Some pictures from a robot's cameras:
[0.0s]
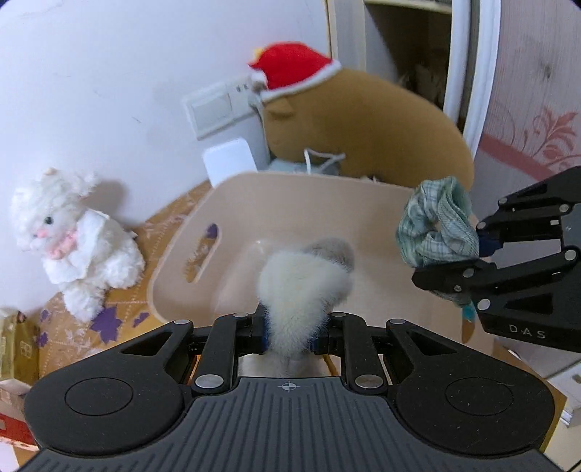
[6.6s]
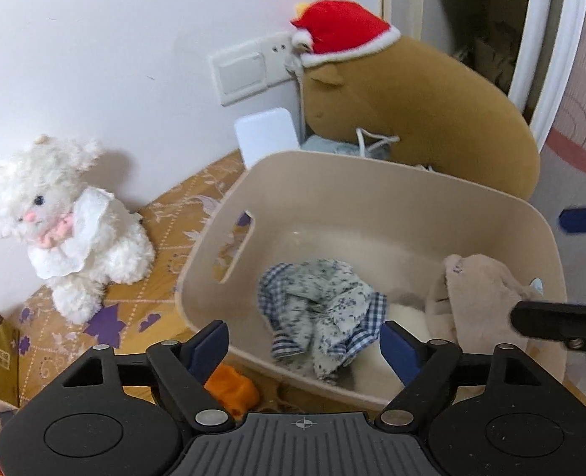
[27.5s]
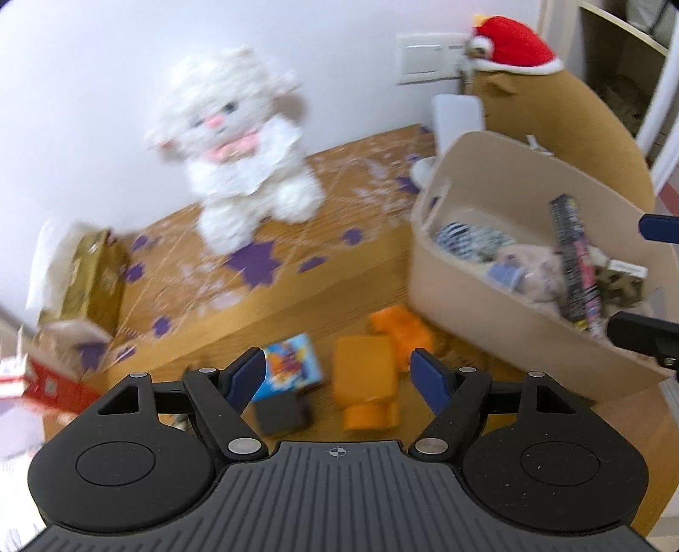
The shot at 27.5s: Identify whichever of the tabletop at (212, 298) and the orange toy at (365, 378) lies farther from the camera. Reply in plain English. Of the pair the tabletop at (212, 298) and the orange toy at (365, 378), the one farther out is the tabletop.
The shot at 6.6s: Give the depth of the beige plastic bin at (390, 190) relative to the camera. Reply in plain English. The beige plastic bin at (390, 190) appears at a camera distance of 0.301 metres.
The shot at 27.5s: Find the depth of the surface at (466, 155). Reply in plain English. The distance from the camera to the surface at (466, 155) is 0.308 metres.
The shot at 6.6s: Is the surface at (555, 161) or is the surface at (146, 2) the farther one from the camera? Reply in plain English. From the camera's viewpoint, the farther of the surface at (555, 161) and the surface at (146, 2) is the surface at (555, 161).
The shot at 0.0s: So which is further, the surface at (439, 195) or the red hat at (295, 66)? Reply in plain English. Of the surface at (439, 195) and the red hat at (295, 66), the more remote from the camera is the red hat at (295, 66).
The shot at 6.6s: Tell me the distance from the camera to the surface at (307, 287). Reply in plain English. The photo places the surface at (307, 287) at a depth of 0.291 metres.
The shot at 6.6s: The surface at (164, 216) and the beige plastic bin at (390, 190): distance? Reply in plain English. From the surface at (164, 216) to the beige plastic bin at (390, 190) it is 0.317 metres.
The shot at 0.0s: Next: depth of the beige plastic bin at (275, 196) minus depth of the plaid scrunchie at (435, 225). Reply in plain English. Relative to the camera, the beige plastic bin at (275, 196) is deeper than the plaid scrunchie at (435, 225) by 0.184 metres.
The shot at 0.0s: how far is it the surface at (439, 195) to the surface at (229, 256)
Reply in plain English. The Euclidean distance from the surface at (439, 195) to the surface at (229, 256) measures 0.270 metres.
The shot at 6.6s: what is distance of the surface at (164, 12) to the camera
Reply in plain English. From the lens, the surface at (164, 12) is about 0.302 metres away.
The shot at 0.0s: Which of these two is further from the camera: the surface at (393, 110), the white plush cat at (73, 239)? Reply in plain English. Of the surface at (393, 110) and the white plush cat at (73, 239), the one sitting further away is the surface at (393, 110).
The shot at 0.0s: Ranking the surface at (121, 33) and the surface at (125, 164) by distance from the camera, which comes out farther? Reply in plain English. Of the pair the surface at (121, 33) and the surface at (125, 164), the one farther out is the surface at (125, 164).
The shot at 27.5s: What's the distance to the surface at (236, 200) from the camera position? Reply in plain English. The surface at (236, 200) lies at roughly 0.325 metres from the camera.
